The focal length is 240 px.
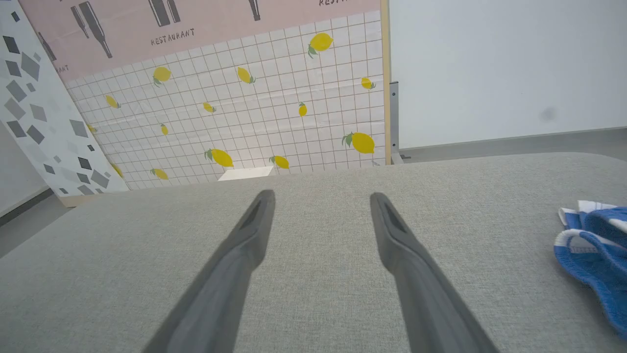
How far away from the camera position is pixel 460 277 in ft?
0.674

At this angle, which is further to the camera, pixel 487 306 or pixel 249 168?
pixel 249 168

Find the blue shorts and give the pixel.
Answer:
(595, 245)

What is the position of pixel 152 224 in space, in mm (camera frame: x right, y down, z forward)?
(-248, 76, 365)

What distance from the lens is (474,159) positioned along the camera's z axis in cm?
39.5

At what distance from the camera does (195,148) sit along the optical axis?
1.004 metres

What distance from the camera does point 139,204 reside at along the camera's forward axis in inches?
17.28

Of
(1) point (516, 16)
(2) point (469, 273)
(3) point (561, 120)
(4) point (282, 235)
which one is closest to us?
(2) point (469, 273)

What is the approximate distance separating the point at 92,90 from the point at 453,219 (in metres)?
1.280

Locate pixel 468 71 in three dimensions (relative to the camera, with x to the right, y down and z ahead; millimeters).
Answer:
(566, -381, 883)

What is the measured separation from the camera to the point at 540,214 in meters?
0.254

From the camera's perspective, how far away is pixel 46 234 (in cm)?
42.2

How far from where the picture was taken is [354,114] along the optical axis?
2.769ft

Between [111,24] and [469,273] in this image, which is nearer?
[469,273]

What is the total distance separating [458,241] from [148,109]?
110.6cm

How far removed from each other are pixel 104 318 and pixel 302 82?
29.89 inches

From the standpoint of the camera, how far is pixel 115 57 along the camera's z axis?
0.842 m

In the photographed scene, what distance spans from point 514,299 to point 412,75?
89.9 cm
